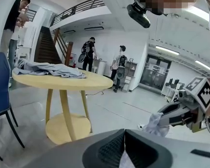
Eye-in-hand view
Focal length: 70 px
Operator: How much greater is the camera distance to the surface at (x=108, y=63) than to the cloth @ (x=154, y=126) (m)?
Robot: roughly 3.49 m
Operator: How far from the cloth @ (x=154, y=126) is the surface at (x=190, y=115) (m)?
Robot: roughly 0.11 m
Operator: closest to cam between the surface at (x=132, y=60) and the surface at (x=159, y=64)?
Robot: the surface at (x=132, y=60)
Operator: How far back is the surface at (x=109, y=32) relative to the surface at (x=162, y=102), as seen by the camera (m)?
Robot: roughly 0.86 m
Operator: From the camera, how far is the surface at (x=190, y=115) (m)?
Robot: roughly 0.11 m
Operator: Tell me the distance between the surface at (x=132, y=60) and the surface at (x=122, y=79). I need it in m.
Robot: roughly 0.96 m
